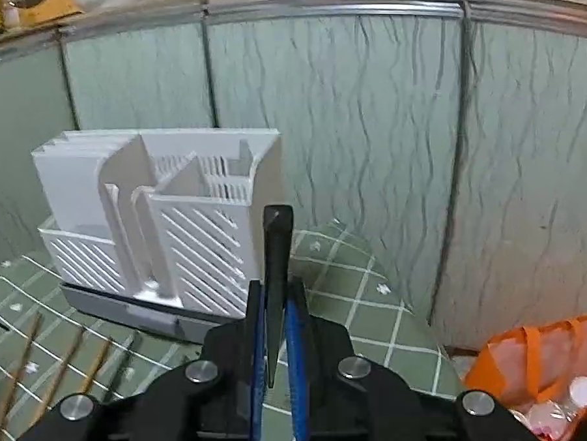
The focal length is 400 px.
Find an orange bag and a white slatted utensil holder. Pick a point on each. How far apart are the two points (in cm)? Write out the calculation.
Orange bag: at (526, 367), depth ≈ 48.4 cm
White slatted utensil holder: at (163, 220), depth ≈ 30.5 cm
Difference in the image plane ≈ 53.5 cm
Depth difference = 48.4 − 30.5 = 17.9 cm
Distance = √(difference in the image plane² + depth difference²) = √(53.5² + 17.9²) = 56.4 cm
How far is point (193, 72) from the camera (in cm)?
74.2
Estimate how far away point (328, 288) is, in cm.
43.1
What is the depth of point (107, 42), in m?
0.798
